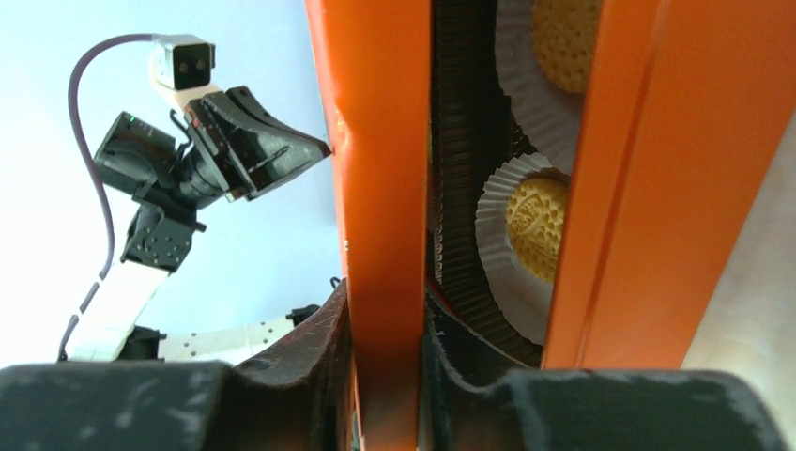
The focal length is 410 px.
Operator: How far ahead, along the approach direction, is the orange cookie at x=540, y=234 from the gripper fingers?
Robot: 52 millimetres
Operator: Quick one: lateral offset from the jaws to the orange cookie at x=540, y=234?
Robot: 78 millimetres right
